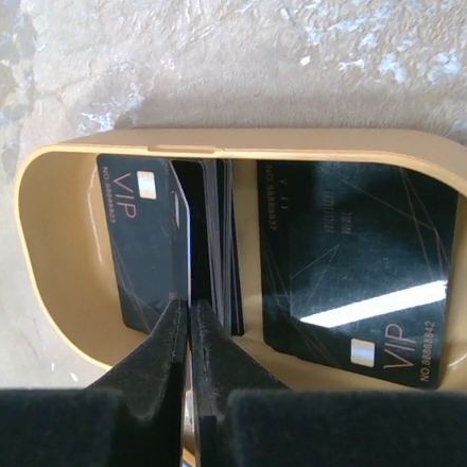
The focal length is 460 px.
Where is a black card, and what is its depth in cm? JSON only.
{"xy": [356, 217], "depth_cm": 15.5}
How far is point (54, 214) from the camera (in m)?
0.213
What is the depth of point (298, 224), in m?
0.168
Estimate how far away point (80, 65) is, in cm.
20.6
